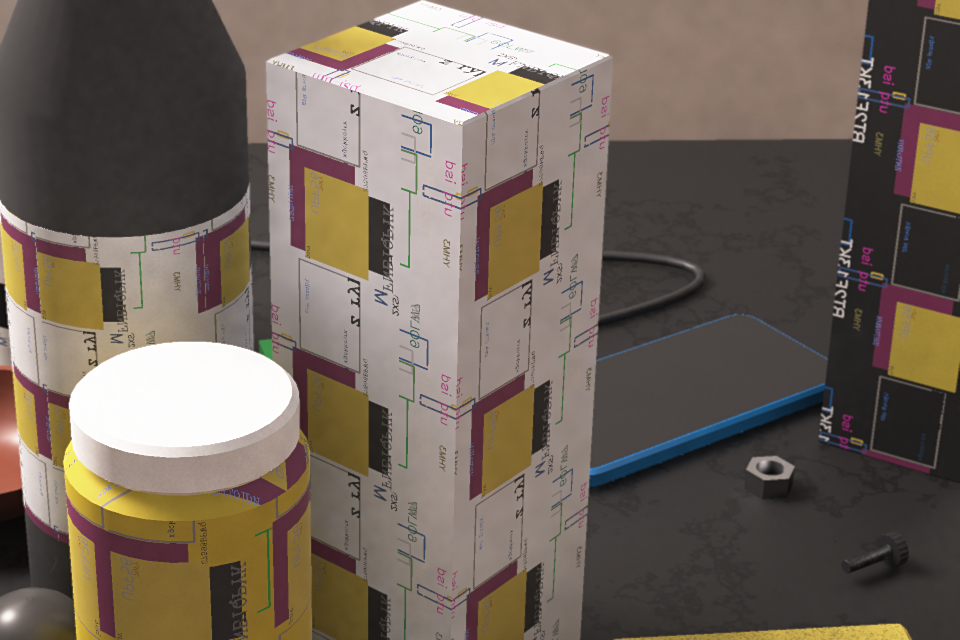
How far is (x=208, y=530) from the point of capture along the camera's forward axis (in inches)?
22.58

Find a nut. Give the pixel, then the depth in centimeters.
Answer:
(769,477), 79.2 centimeters

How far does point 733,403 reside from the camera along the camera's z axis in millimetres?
840

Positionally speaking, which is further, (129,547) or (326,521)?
(326,521)

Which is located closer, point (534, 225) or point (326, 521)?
point (534, 225)

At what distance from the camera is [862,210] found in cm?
78.2

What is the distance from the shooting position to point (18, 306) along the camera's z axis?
65.8 cm

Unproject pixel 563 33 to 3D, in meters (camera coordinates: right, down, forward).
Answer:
(0.047, -0.161, 1.217)

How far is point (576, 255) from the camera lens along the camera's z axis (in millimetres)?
635

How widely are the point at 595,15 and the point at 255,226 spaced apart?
0.306 metres

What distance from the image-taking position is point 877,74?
0.758 m

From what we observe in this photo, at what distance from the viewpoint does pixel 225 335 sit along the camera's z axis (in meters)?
0.665

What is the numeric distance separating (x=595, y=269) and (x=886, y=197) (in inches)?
6.80

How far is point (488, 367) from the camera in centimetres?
61.6

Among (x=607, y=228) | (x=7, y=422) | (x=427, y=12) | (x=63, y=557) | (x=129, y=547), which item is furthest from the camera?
(x=607, y=228)

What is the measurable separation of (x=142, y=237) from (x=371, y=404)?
0.271ft

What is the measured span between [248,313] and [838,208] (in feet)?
1.398

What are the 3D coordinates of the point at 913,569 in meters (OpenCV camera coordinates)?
(0.151, 0.087, 0.756)
